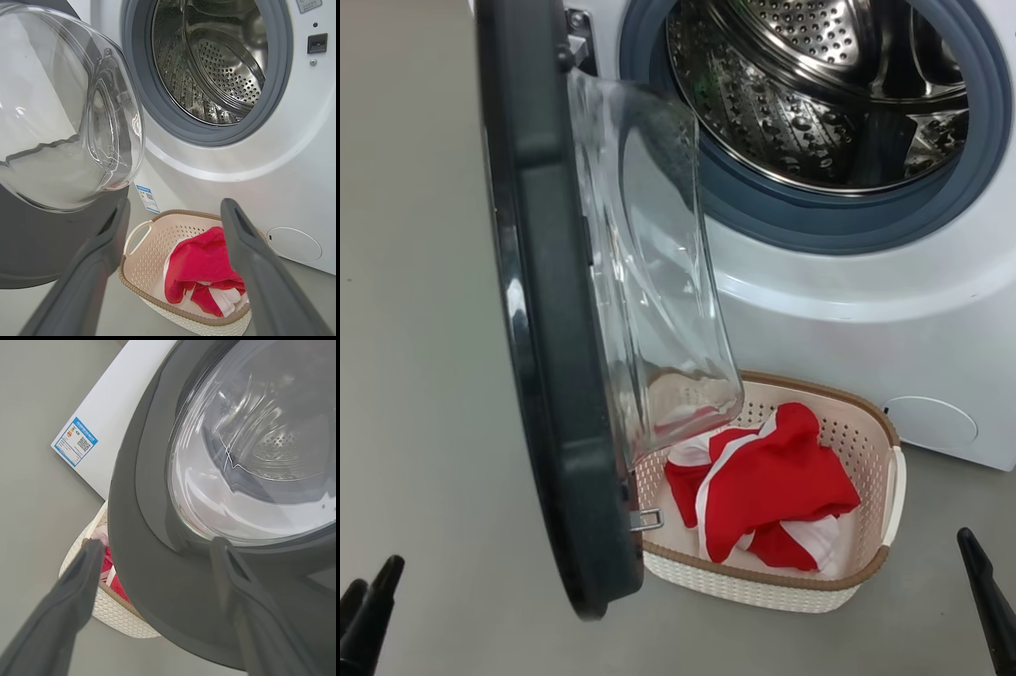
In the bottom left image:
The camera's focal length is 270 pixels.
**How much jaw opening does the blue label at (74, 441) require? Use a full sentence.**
Width-wise, the blue label at (74, 441) comes in at 2.9 inches.

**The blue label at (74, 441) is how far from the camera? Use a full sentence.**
In this image, the depth of the blue label at (74, 441) is roughly 25.3 inches.

